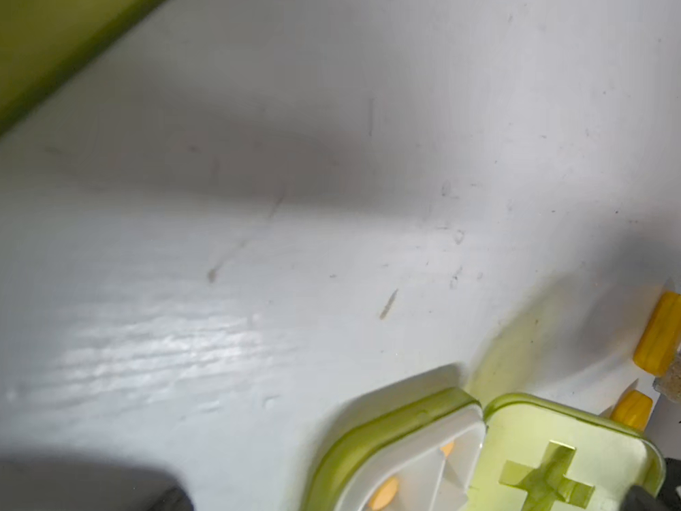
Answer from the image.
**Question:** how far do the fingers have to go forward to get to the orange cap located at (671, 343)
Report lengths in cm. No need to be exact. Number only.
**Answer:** 26

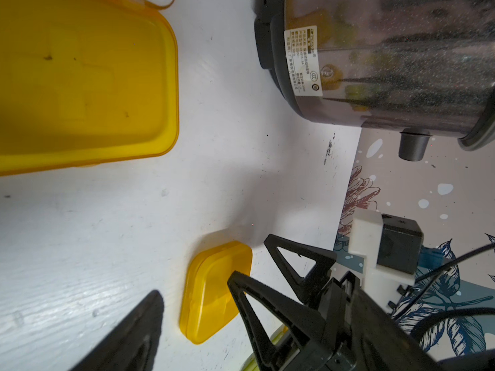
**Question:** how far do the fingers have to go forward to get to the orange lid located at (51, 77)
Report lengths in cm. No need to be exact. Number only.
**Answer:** 4

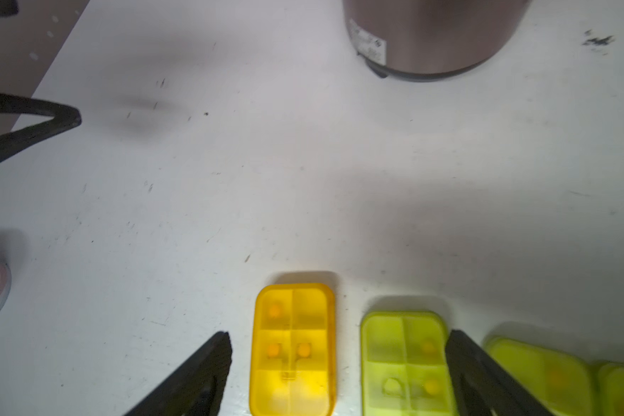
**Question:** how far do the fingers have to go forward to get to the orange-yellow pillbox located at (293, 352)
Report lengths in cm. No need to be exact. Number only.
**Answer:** 6

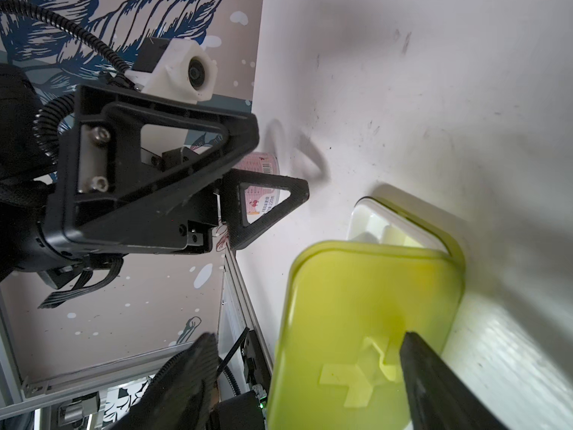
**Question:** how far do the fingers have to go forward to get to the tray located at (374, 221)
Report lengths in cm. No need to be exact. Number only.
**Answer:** 7

